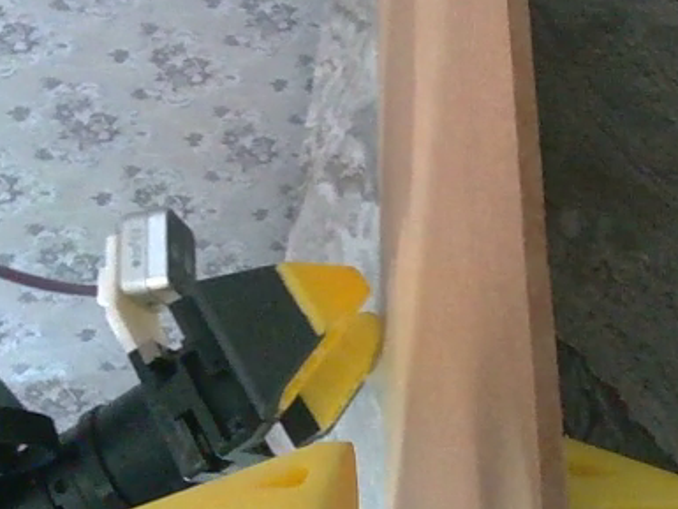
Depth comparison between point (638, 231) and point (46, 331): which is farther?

Point (46, 331).

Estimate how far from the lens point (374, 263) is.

Approximately 39.0 centimeters.

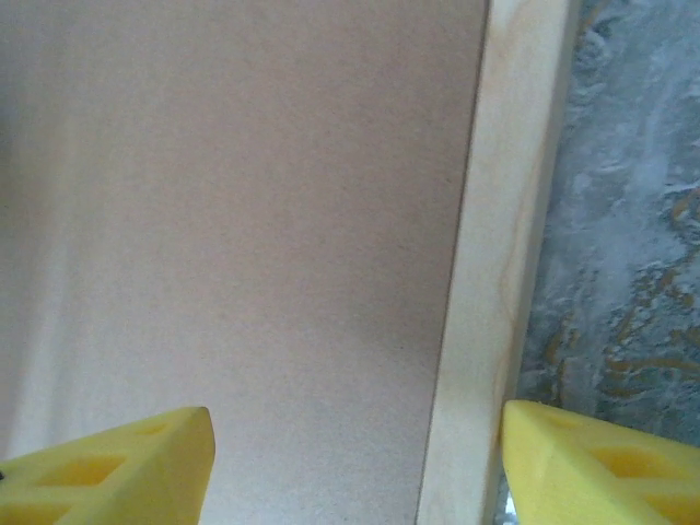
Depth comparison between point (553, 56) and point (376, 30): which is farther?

Point (376, 30).

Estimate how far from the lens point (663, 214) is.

Approximately 8.6 centimeters.

